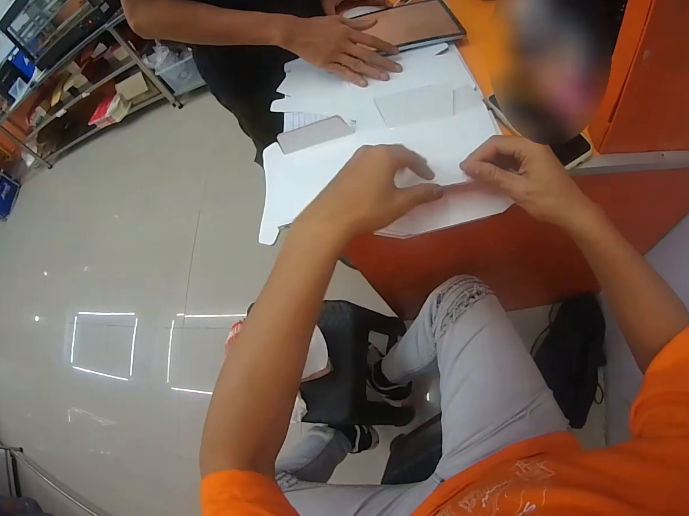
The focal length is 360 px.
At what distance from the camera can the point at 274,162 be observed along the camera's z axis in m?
0.49

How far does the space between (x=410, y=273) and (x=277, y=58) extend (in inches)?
36.02

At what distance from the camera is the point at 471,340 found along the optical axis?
0.56 metres

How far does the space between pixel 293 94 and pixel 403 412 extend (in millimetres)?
863

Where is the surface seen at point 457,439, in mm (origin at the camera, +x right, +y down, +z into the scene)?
(188, 311, 530)

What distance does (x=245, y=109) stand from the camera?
0.62 metres

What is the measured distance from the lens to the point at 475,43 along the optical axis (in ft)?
1.61

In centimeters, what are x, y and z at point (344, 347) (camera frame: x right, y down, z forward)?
(-0.2, 19.3, 75.1)

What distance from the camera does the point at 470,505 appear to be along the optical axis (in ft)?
1.08

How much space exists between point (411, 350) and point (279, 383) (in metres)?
0.52

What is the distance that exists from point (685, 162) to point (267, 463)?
2.185 ft

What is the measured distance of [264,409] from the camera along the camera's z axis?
0.27 m

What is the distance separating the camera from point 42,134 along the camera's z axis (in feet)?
6.95

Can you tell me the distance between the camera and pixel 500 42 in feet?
1.59

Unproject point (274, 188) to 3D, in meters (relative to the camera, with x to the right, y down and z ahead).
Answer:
(-0.097, -0.095, 0.482)

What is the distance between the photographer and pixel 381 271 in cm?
132.1
